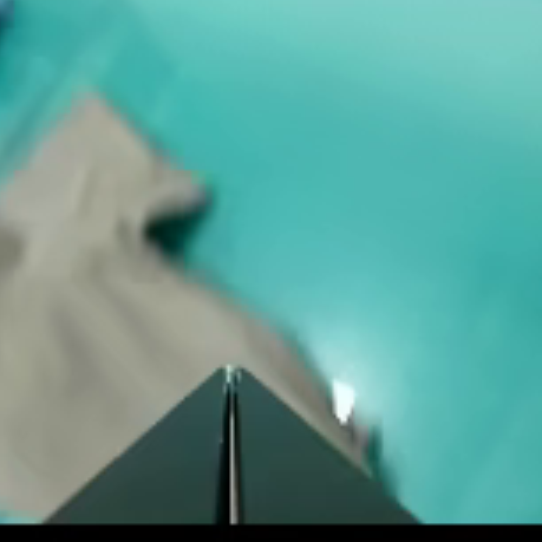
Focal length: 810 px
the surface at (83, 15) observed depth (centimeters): 75
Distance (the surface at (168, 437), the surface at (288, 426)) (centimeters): 2
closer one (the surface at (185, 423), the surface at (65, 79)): surface at (185, 423)
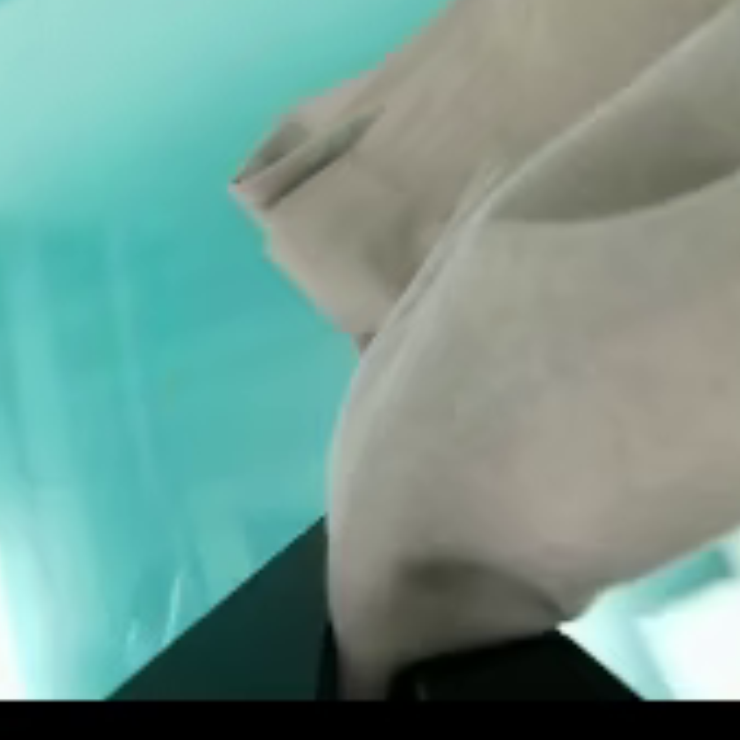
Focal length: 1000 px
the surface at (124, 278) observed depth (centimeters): 49
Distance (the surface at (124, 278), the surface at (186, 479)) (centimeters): 10
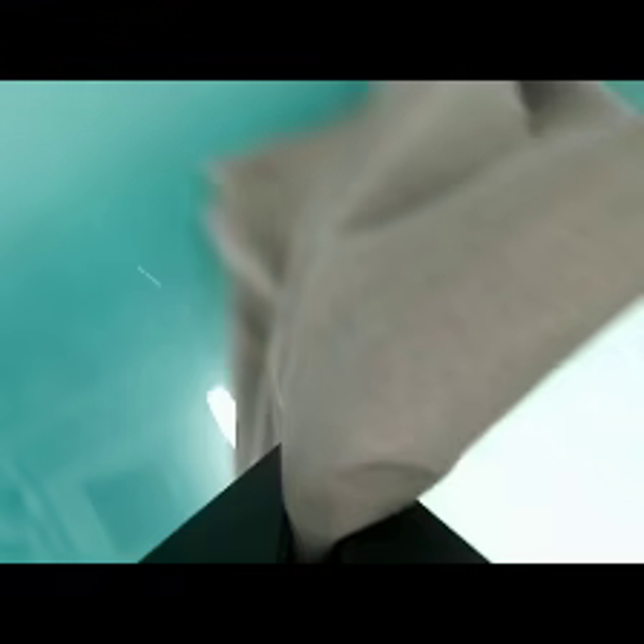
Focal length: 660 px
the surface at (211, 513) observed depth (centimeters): 12
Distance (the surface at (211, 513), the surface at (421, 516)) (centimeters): 4
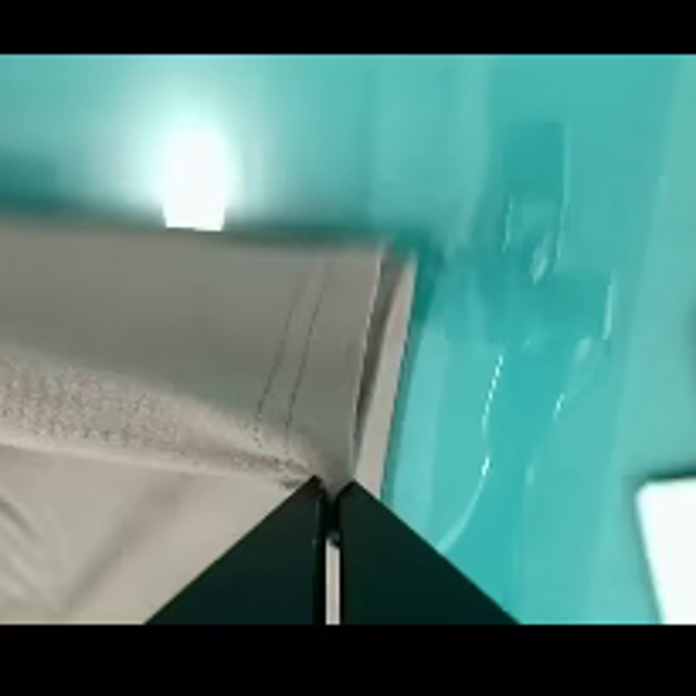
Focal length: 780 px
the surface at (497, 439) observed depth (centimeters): 32
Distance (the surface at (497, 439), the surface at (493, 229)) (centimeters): 9
